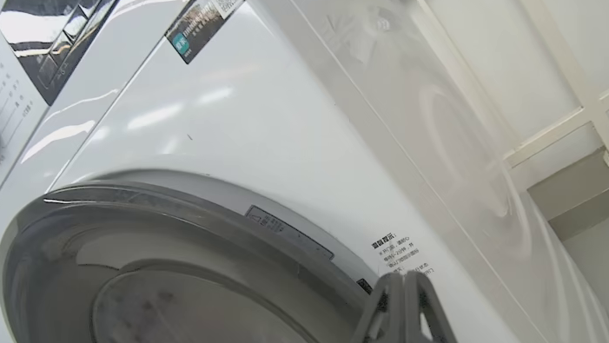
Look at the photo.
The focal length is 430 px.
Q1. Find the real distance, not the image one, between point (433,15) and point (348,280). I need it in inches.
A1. 40.9 inches.

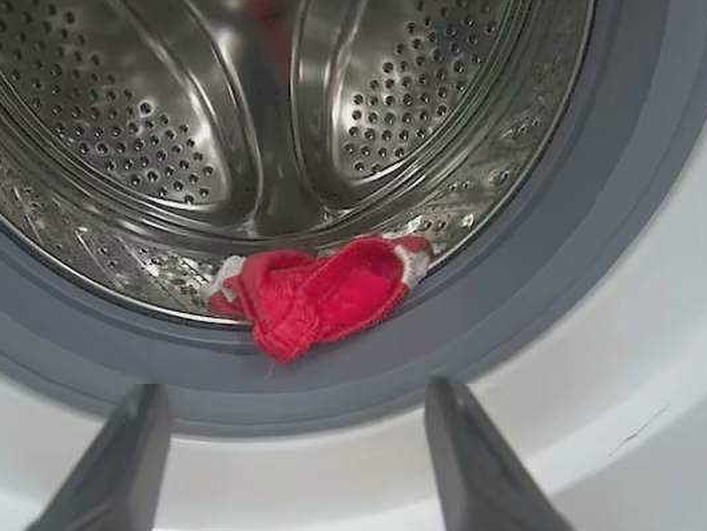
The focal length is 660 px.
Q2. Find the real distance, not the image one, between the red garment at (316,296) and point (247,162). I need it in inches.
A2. 12.5 inches.

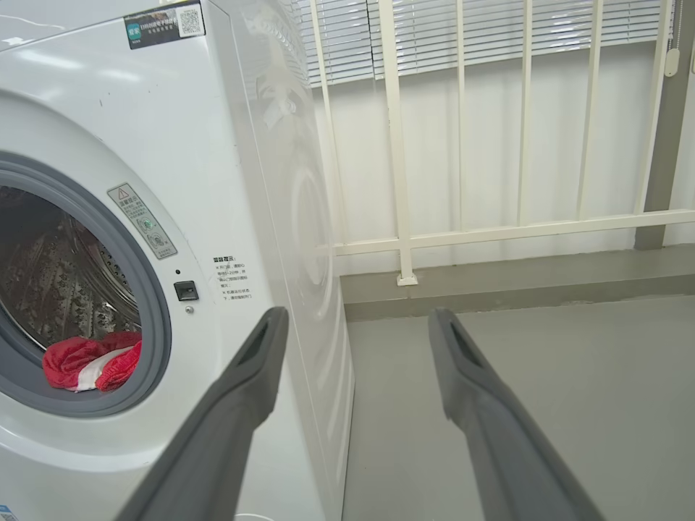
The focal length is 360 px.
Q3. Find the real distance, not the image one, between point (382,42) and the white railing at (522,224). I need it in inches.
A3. 29.3 inches.

